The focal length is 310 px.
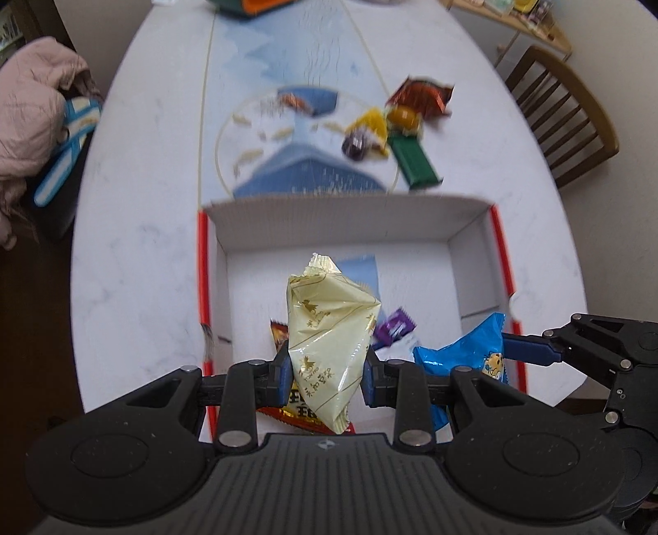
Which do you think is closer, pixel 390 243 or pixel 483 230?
pixel 483 230

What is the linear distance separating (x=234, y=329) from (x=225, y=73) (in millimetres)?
405

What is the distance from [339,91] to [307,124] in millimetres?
94

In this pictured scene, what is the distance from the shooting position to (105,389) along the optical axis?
0.908 feet

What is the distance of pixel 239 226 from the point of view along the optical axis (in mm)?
278

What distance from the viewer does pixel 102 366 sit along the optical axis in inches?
11.14

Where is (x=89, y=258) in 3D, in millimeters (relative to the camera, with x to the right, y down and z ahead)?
(-305, -21, 310)

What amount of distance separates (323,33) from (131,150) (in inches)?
16.24

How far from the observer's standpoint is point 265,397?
99mm

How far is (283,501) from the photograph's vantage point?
0.042 m

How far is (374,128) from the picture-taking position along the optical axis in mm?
372

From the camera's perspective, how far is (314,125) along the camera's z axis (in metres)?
0.399

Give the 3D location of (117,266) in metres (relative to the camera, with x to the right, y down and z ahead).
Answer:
(-0.254, -0.009, 0.315)

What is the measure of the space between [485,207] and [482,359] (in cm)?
18.0

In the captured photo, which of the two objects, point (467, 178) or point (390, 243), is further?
point (467, 178)

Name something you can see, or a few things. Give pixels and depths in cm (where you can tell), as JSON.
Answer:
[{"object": "red-and-yellow printed pouch", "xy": [280, 333]}, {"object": "dark red foil wrapper", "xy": [422, 97], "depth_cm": 39.2}, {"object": "white marble-patterned tabletop", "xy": [136, 255], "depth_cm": 32.2}, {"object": "orange round sweet", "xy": [405, 117], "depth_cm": 39.2}, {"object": "green flat bar", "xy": [413, 161], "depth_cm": 39.3}, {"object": "small purple wrapped sweet", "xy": [395, 327], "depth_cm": 31.5}]

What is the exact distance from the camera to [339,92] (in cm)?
42.3

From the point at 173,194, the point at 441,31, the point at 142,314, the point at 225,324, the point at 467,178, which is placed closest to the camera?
the point at 225,324
